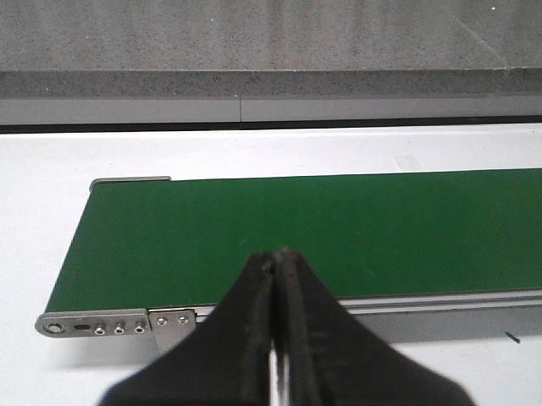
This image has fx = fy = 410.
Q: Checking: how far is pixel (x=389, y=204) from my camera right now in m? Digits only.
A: 0.407
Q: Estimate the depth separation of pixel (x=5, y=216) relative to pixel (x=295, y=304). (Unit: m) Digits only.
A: 0.386
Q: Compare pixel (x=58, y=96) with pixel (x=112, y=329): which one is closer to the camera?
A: pixel (x=112, y=329)
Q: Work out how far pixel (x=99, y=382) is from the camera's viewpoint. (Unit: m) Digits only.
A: 0.338
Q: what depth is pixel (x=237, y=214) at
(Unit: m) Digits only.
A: 0.392
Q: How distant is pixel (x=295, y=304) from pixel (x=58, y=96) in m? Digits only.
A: 0.585
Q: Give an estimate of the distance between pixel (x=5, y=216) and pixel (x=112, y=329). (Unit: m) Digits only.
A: 0.254
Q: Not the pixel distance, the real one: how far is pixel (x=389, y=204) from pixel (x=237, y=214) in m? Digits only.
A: 0.149
